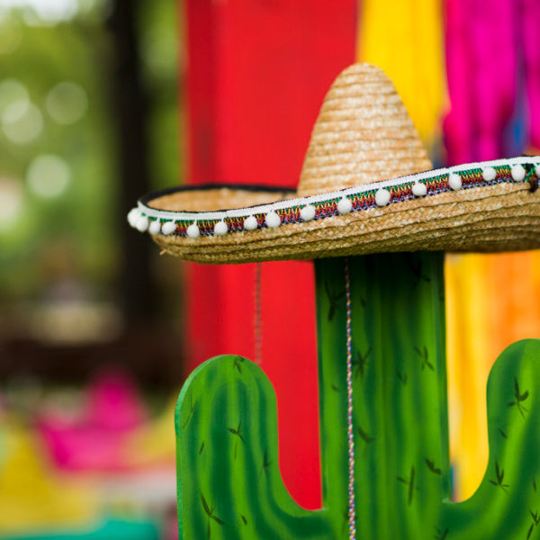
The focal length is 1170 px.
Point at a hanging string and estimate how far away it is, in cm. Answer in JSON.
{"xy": [257, 316], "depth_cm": 130.8}
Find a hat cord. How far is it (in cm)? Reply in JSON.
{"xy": [350, 400], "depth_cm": 125.8}
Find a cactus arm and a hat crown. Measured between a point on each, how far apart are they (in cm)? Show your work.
Cactus arm: pixel (235, 460), depth ≈ 117.6 cm
Hat crown: pixel (361, 134), depth ≈ 122.7 cm
Difference in the image plane ≈ 35.7 cm
Depth difference = 122.7 − 117.6 = 5.1 cm
Distance = √(difference in the image plane² + depth difference²) = √(35.7² + 5.1²) = 36.1 cm
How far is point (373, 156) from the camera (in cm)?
122.0
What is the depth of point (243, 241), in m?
1.126
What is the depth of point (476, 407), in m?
1.746
